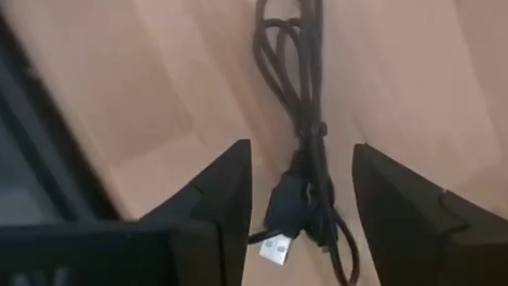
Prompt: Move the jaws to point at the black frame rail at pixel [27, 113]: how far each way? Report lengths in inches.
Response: 4.3 left, 0.1 up

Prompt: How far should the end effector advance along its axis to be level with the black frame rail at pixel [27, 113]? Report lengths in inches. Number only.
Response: 1.3

